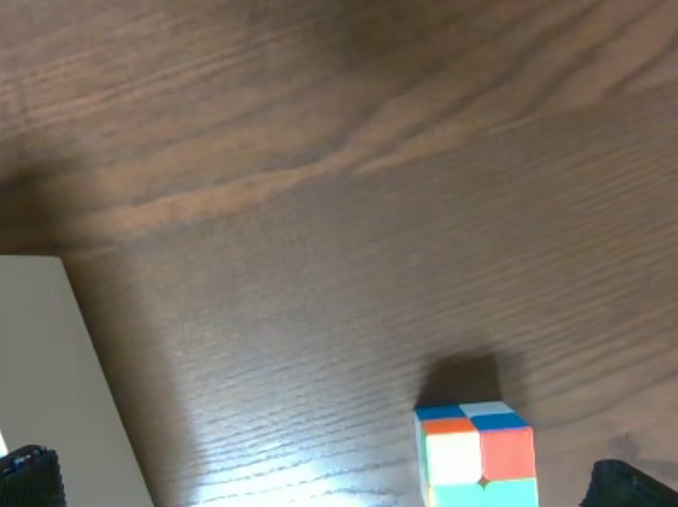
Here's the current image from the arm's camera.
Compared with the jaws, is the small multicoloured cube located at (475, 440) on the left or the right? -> right
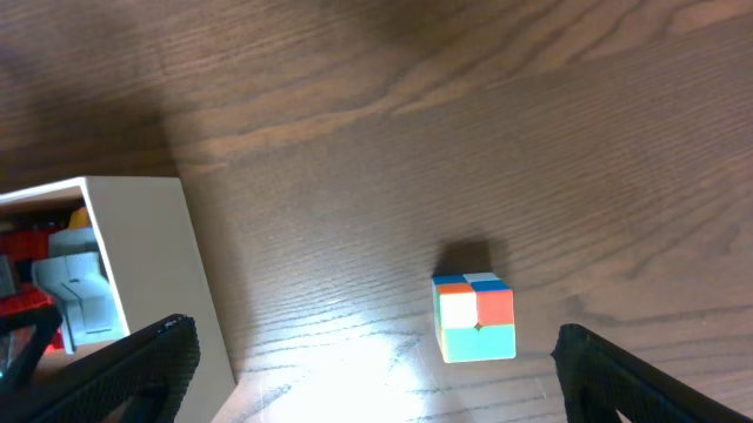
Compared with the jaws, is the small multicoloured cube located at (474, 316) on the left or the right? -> right
